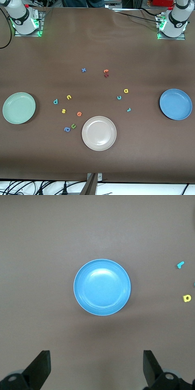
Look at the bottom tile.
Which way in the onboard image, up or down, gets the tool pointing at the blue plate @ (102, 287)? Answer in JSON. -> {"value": "up"}
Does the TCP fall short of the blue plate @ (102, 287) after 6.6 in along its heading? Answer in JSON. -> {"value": true}
